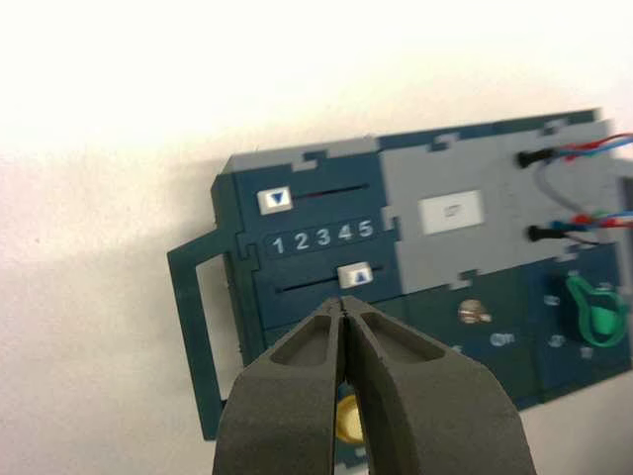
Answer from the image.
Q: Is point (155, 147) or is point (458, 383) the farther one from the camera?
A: point (155, 147)
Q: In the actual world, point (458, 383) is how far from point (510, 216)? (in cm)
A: approx. 27.0 centimeters
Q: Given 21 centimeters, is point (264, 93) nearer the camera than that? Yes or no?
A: no
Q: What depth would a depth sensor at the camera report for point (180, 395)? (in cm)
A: approx. 33.7 centimeters
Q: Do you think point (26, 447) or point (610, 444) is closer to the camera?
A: point (26, 447)
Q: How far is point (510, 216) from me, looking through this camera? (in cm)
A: approx. 31.8 centimeters
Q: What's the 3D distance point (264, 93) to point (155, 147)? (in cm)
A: approx. 9.8 centimeters
